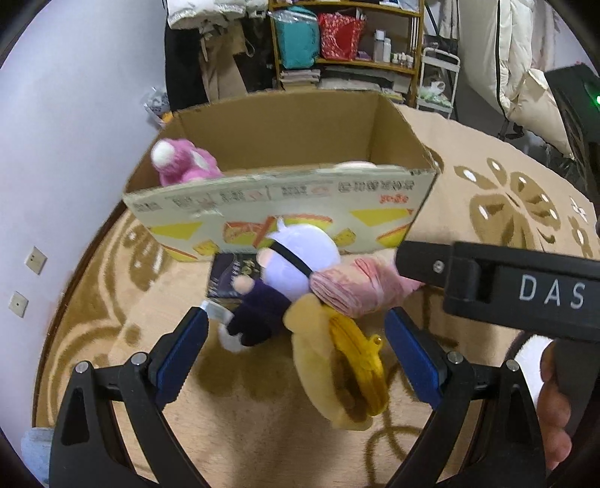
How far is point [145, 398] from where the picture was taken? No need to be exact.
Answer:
5 cm
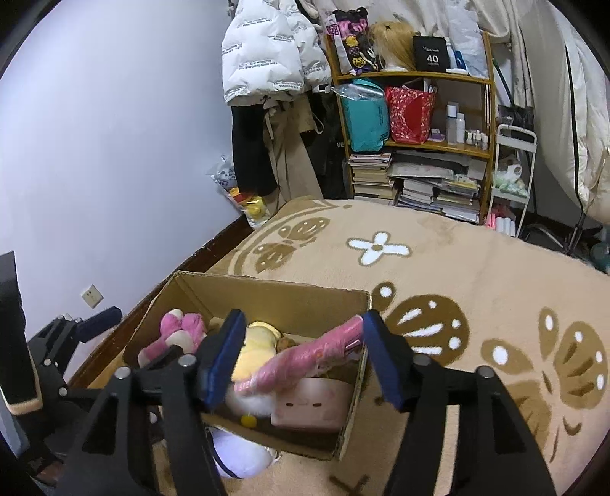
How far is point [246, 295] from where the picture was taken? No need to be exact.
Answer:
26 cm
